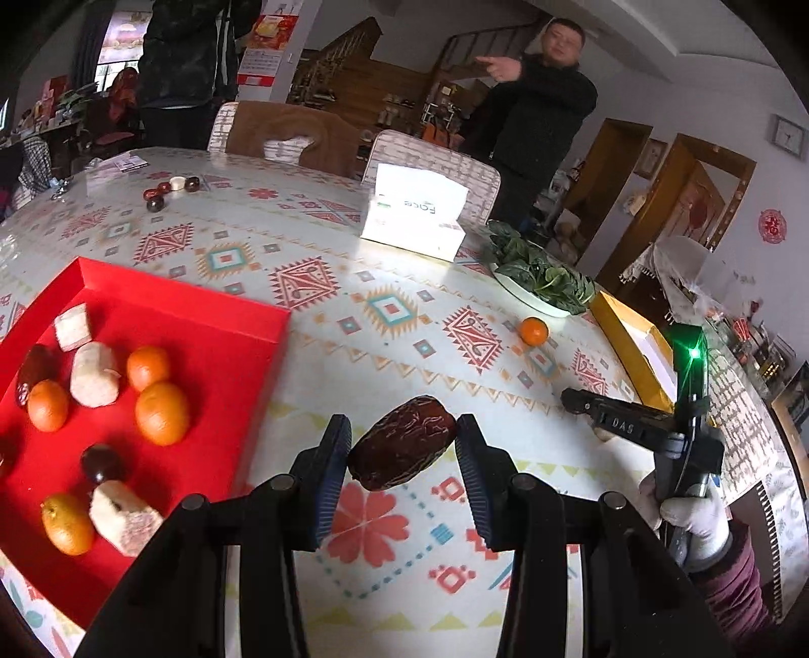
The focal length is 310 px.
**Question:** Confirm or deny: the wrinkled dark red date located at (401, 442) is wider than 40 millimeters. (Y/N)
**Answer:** N

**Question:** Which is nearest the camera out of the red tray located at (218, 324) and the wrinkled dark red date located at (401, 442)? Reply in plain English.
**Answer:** The wrinkled dark red date is in front.

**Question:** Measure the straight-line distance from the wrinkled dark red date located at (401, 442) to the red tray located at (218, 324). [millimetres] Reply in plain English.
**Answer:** roughly 184 millimeters

